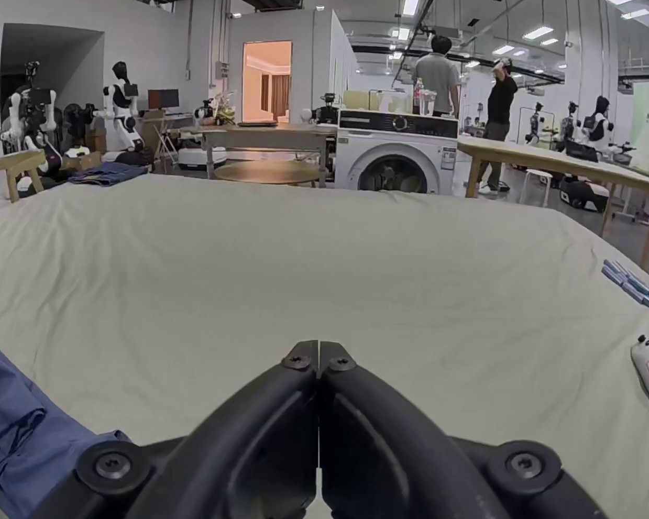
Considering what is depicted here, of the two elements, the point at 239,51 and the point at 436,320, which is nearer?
the point at 436,320

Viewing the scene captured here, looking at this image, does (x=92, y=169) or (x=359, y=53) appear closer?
(x=92, y=169)

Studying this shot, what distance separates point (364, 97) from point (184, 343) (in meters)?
7.583

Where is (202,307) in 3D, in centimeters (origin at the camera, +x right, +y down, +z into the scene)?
(-16.4, 6.9, 38.5)

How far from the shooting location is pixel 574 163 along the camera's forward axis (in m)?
1.109

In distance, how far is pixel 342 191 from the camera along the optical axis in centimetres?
98.4

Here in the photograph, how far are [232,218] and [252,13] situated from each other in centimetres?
681.4

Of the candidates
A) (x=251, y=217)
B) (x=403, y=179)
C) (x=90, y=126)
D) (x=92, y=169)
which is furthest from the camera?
(x=90, y=126)

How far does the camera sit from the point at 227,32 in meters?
4.935

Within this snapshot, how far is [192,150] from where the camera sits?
3.578m

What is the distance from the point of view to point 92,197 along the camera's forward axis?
0.750 m

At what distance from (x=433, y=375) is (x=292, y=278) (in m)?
0.257

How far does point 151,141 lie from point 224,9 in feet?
11.766

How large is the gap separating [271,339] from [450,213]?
0.668m

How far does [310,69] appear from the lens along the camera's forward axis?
5.300m

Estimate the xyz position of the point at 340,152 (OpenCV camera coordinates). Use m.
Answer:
(0.079, -0.509, 1.352)

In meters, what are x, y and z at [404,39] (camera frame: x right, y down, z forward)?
(2.190, -5.749, 6.223)

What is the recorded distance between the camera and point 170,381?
271mm

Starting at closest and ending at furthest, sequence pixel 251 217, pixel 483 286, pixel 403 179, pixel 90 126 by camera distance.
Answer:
pixel 483 286 → pixel 251 217 → pixel 403 179 → pixel 90 126

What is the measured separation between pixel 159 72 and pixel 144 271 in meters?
6.048

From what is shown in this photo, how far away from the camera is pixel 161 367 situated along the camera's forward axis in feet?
0.931

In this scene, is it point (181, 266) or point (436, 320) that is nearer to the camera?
point (436, 320)

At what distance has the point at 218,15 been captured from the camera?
4.503 meters
